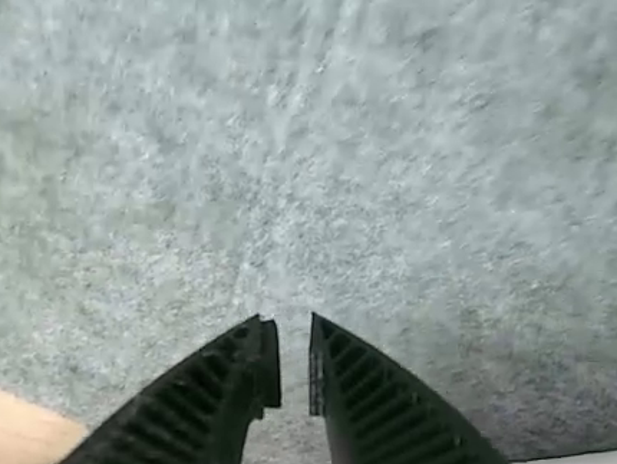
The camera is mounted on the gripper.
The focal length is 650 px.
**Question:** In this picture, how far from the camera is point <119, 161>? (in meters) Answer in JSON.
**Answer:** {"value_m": 0.190}

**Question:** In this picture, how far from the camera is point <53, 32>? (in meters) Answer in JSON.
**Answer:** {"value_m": 0.174}

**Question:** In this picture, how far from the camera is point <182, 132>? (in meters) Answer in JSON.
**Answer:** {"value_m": 0.184}

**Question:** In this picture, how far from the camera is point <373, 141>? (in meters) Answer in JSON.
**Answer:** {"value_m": 0.179}

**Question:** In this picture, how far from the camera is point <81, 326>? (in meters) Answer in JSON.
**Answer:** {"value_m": 0.222}

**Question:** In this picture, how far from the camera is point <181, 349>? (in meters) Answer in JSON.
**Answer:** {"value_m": 0.223}

